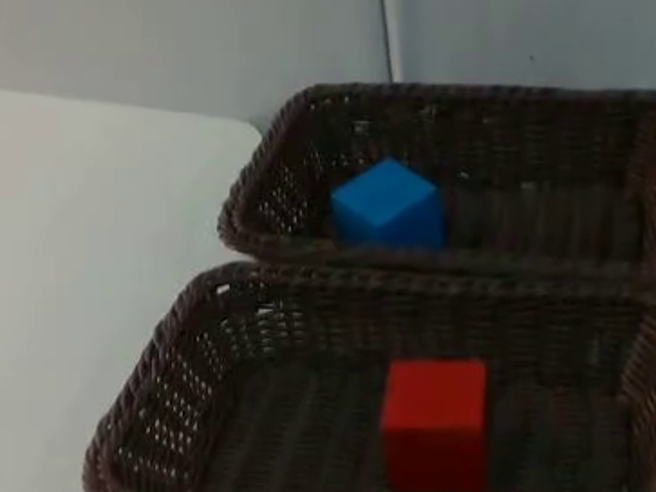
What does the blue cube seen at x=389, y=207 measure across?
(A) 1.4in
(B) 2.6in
B
